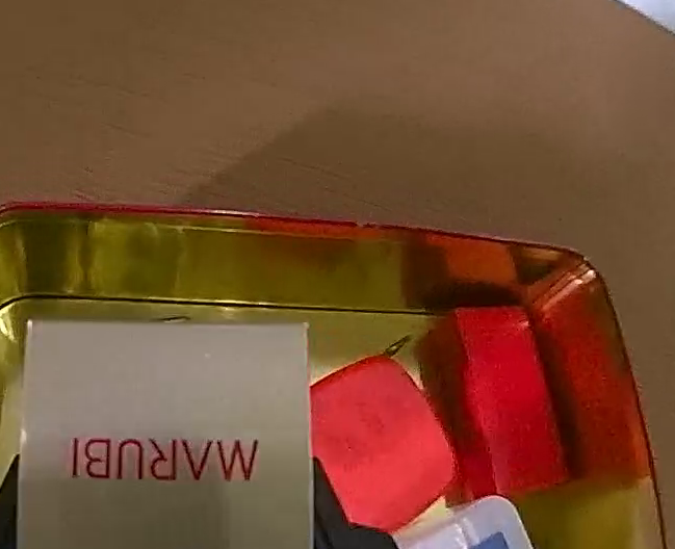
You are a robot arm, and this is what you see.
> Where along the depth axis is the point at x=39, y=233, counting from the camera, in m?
0.139 m
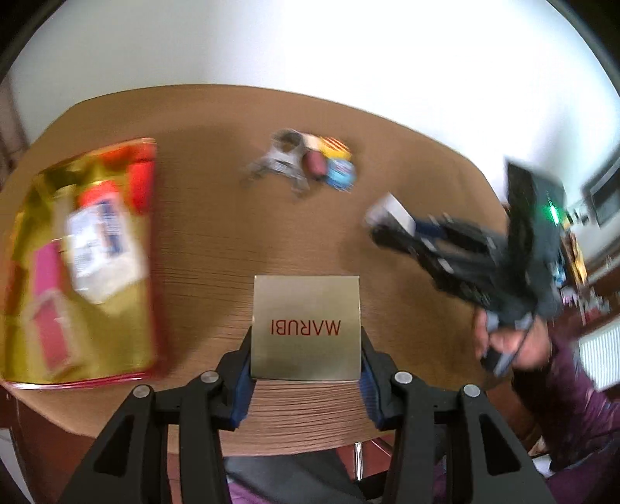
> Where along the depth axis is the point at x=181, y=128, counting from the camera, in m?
0.281 m
